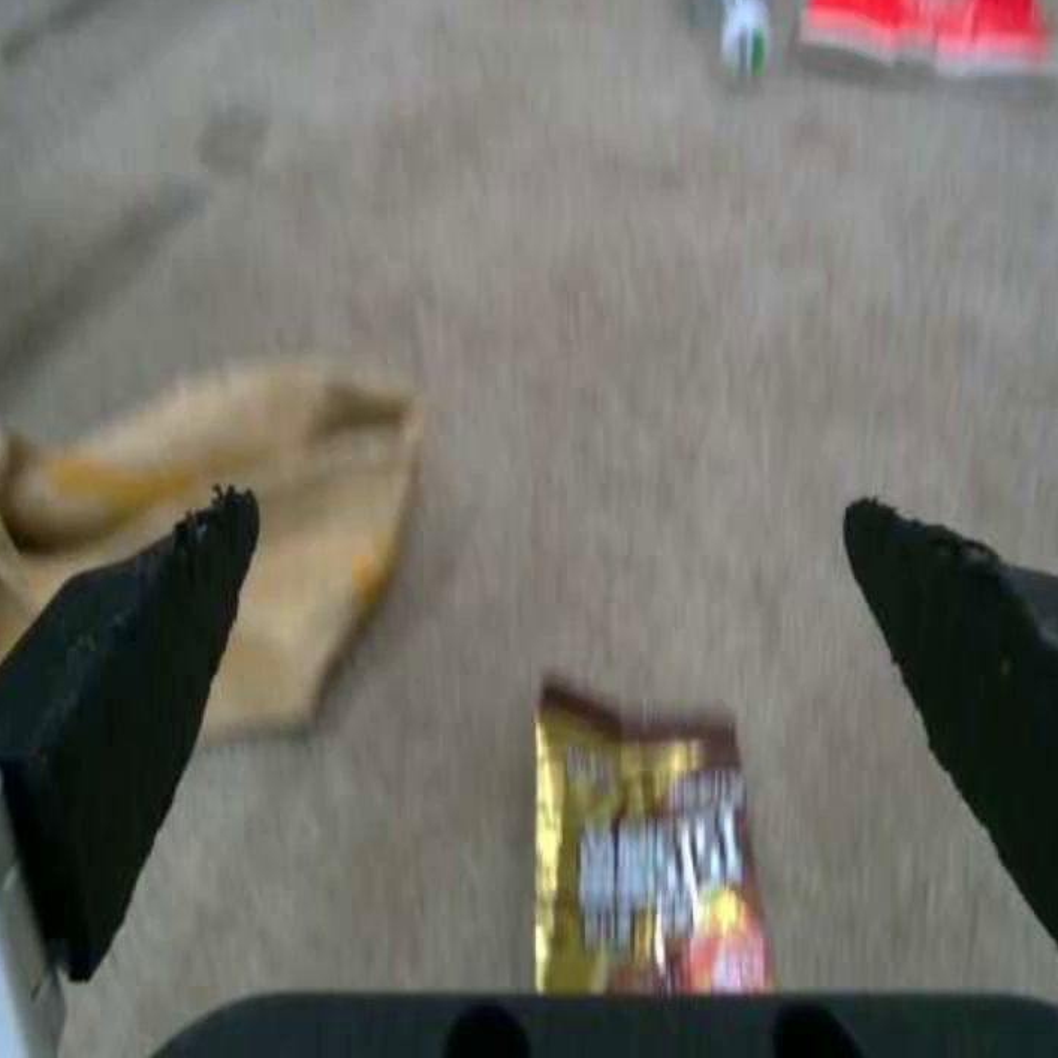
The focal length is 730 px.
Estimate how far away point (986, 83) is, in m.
0.478
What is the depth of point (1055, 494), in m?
0.290
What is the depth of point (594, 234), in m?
0.414
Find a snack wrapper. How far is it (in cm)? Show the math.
Pixel: (647, 895)
Edges: (536, 838), (748, 838)
Apparent size = 748 − 536 = 212 px
Physical size ≈ 6.5 cm
Depth = focal length × physical size / apparent size = 730 × 6.5 / 212 = 22.4 cm
